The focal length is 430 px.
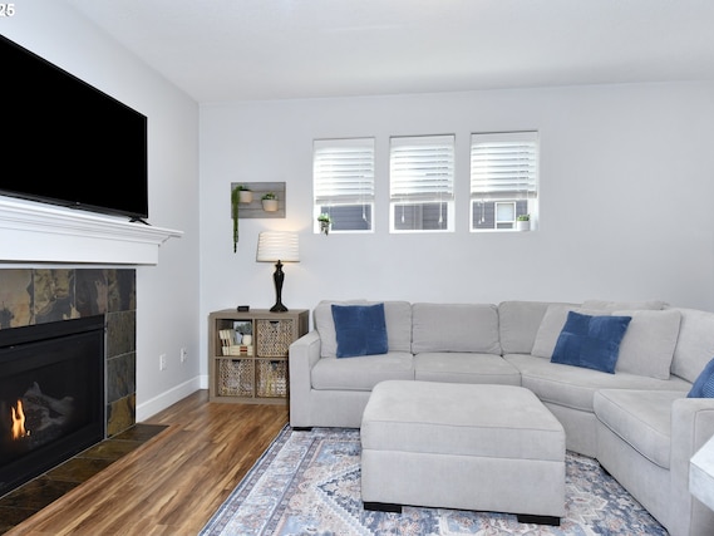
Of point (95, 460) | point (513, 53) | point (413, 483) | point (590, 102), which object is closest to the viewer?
point (413, 483)

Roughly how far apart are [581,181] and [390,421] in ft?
9.16

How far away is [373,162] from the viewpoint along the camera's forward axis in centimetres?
391

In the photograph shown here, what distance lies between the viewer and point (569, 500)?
2072 mm

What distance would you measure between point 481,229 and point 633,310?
1.33m

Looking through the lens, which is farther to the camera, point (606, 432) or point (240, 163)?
point (240, 163)

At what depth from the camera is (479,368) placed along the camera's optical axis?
114 inches

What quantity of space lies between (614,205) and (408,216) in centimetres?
171

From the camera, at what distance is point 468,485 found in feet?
6.26

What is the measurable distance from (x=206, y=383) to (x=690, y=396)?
361 cm

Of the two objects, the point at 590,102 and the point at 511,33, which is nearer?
the point at 511,33

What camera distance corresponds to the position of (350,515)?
1.95m

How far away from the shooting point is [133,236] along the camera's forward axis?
2.70 m

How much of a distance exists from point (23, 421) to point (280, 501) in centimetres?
142

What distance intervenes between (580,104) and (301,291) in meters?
2.88

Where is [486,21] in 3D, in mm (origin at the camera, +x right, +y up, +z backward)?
(782, 1489, -2624)

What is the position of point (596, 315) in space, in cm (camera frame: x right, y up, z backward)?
(162, -32, -293)

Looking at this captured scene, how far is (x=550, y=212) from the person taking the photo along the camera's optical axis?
3.67 meters

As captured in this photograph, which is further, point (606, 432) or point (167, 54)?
point (167, 54)

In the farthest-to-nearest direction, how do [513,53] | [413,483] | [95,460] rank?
1. [513,53]
2. [95,460]
3. [413,483]

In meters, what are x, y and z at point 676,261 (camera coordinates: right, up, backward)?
(2.62, 0.05, -3.54)

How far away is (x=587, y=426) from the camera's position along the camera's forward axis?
8.20 ft

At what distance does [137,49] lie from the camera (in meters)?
3.01
